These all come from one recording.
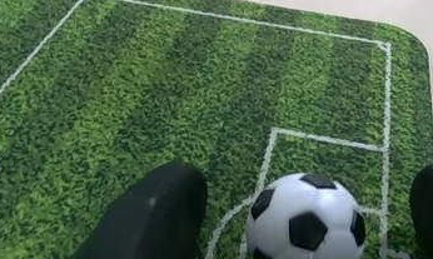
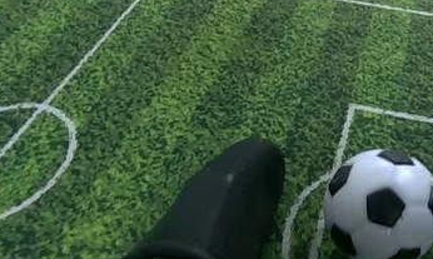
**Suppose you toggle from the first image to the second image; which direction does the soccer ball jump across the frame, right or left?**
Right

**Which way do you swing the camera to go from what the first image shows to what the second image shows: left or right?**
Left

